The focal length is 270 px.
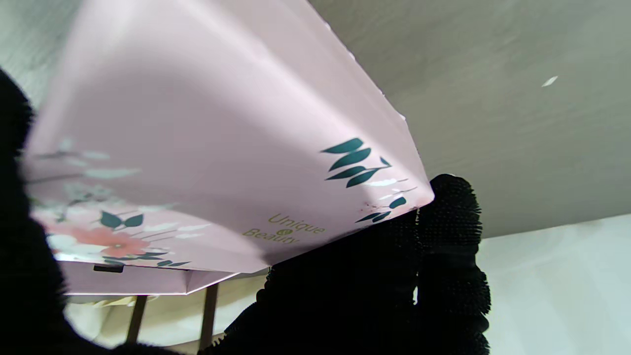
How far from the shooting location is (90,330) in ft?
2.11

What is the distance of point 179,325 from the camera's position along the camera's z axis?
2.111ft
